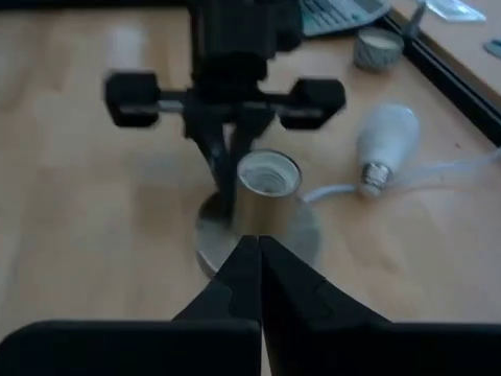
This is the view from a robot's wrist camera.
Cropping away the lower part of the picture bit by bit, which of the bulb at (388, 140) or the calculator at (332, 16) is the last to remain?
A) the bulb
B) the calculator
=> B)
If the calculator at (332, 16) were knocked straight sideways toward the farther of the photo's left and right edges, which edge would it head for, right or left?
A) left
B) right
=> A)
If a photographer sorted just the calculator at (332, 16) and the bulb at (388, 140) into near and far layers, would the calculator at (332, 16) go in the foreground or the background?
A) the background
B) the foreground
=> A)
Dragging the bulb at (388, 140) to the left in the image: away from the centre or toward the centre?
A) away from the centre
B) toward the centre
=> B)
